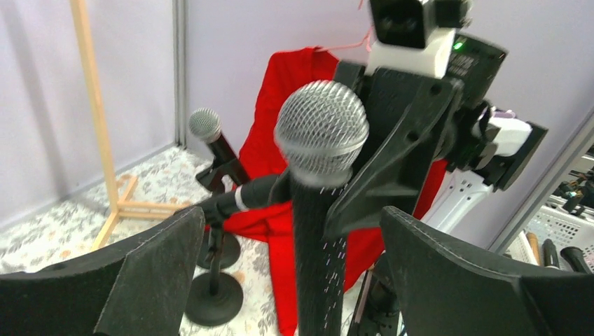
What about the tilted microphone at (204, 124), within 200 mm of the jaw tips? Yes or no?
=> no
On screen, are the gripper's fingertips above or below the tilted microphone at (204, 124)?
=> below
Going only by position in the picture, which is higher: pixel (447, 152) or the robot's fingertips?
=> pixel (447, 152)
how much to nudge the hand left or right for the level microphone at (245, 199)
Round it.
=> left by 7 cm
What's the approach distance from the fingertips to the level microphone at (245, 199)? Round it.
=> 15 cm
